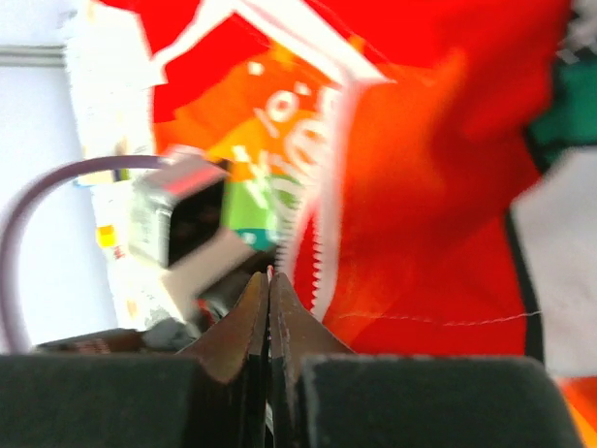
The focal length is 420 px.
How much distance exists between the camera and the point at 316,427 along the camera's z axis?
30mm

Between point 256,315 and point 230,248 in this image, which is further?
point 230,248

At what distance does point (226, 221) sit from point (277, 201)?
0.210 ft

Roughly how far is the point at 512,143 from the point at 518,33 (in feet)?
0.13

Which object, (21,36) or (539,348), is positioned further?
(21,36)

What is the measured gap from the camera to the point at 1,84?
76.4cm

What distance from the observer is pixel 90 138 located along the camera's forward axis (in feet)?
2.29

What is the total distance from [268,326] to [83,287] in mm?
868

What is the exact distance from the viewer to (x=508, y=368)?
33mm

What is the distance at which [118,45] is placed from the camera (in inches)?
19.25

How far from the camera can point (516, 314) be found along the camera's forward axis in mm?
173

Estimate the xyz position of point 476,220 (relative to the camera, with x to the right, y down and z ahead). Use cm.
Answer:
(7.5, -0.1, 18.1)

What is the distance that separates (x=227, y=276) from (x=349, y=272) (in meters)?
0.06

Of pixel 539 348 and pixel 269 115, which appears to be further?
pixel 269 115

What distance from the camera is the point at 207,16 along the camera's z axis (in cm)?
29.8

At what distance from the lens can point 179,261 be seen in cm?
20.3

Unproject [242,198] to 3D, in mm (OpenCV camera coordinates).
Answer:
(-41, -19, 305)

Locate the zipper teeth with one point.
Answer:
(318, 266)
